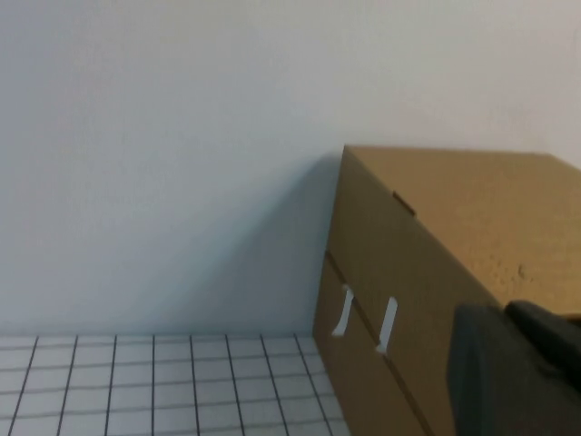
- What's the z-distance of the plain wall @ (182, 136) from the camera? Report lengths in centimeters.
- 63.9 cm.
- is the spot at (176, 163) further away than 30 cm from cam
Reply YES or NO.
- YES.
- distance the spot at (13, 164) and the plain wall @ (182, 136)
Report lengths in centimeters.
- 19.1 cm.
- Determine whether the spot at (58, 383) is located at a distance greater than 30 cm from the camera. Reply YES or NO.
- YES.
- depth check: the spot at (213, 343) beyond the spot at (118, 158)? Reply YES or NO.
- YES.
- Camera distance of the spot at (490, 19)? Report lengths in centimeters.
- 63.6 cm.
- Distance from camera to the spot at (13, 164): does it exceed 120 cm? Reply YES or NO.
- NO.
